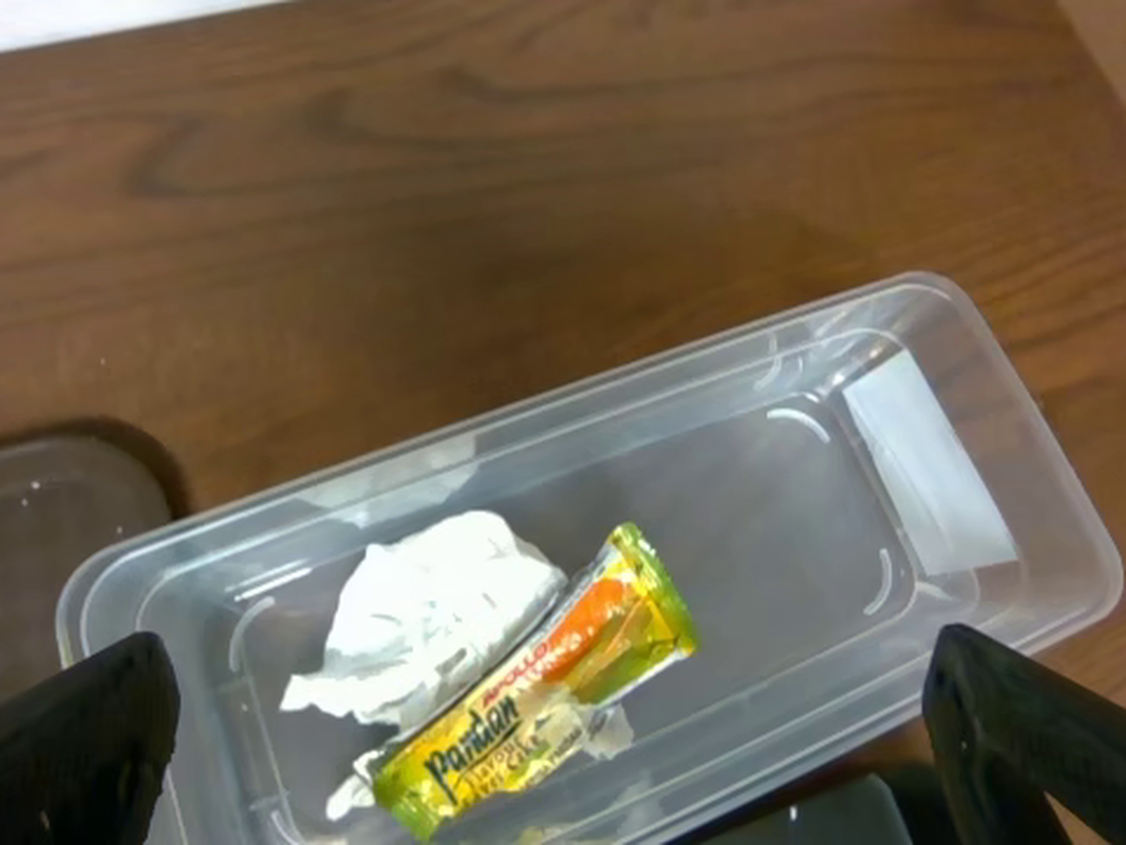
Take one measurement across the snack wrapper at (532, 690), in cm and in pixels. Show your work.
Real span ≈ 4.3 cm
Edges: (504, 662), (584, 742)
Apparent span = √((584 − 504)² + (742 − 662)²) = 113 px
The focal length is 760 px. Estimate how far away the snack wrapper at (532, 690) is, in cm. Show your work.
Distance from the camera = focal length × real span ÷ apparent span = 760 × 4.3 ÷ 113 = 28.9 cm
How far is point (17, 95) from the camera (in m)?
0.37
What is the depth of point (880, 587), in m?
0.34
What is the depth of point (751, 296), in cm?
37.9
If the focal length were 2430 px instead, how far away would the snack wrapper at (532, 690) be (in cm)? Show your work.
Distance from the camera = focal length × real span ÷ apparent span = 2430 × 4.3 ÷ 113 = 92.5 cm
